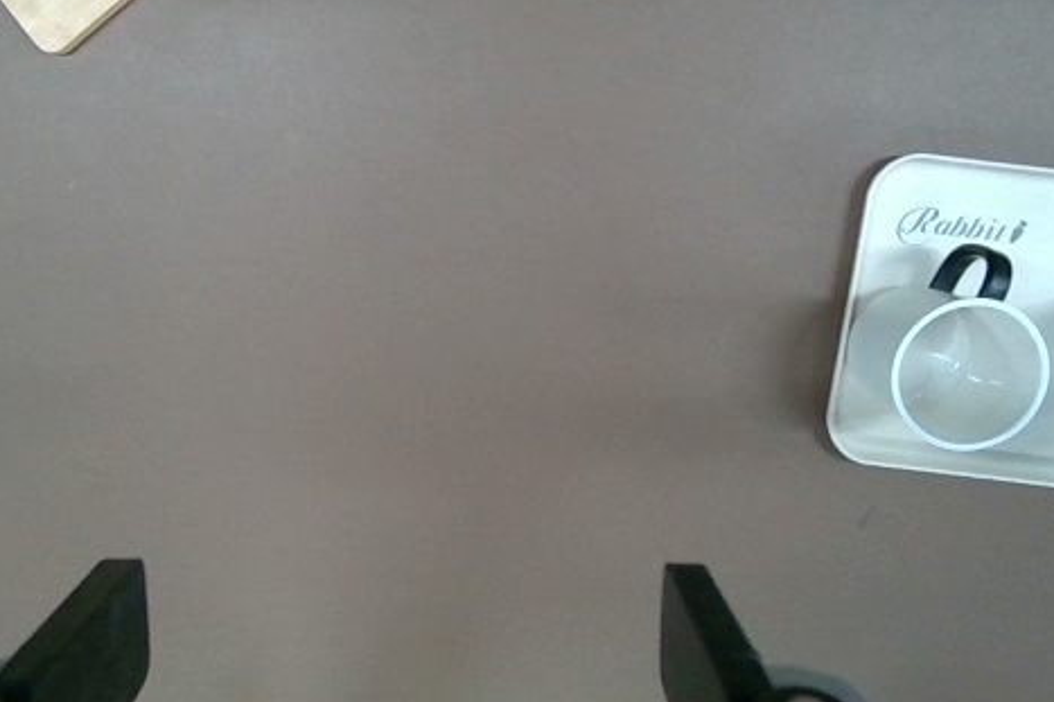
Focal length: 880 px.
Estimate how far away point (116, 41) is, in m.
0.612
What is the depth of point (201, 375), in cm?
64.4
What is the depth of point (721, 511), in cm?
64.0
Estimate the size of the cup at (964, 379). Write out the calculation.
True size: about 11.0 cm
Edges: (912, 287), (1001, 444)
Size in the image = sqrt((1001 - 912)^2 + (444 - 287)^2) = 180 px
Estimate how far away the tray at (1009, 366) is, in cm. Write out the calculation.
True size: about 22.2 cm
Edges: (996, 480), (1033, 168)
Size in the image = sqrt((1033 - 996)^2 + (480 - 168)^2) = 314 px
Distance = focal length * true size / size in the image = 880 * 22.2 / 314 = 62.2 cm
